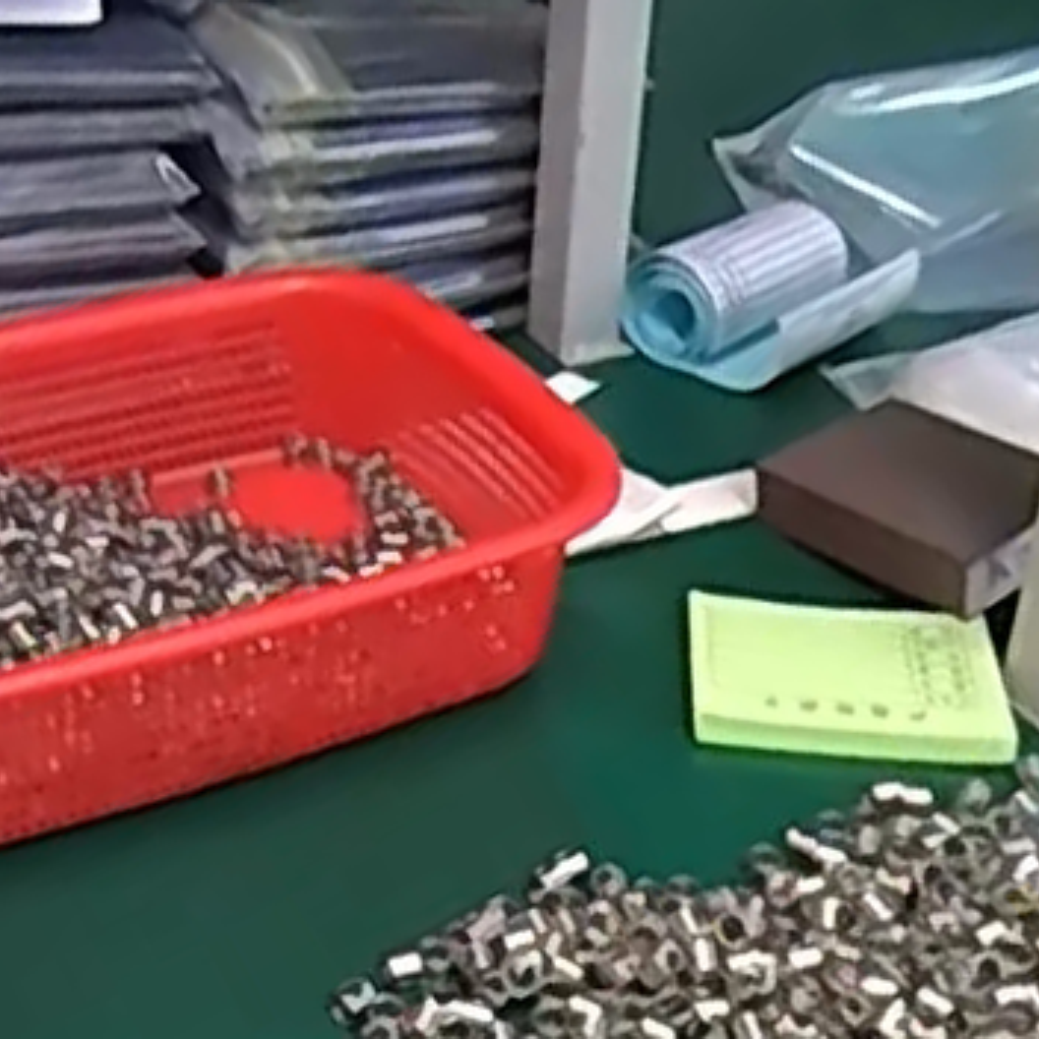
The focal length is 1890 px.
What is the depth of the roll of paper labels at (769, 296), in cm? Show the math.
Edges: (647, 359), (918, 252)
Real size ≈ 12.7 cm
Apparent size = sqrt((918 - 647)^2 + (359 - 252)^2) = 291 px
Depth = focal length * real size / apparent size = 1890 * 12.7 / 291 = 82.5 cm
